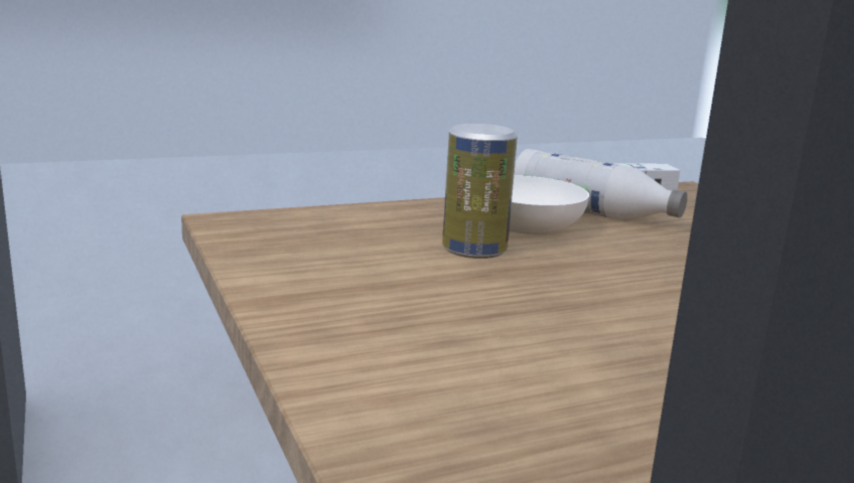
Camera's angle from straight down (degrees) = 72
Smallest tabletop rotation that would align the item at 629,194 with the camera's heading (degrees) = 57
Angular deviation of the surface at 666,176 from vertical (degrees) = 0
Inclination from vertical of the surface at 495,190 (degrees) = 0
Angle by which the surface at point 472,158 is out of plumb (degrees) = 0
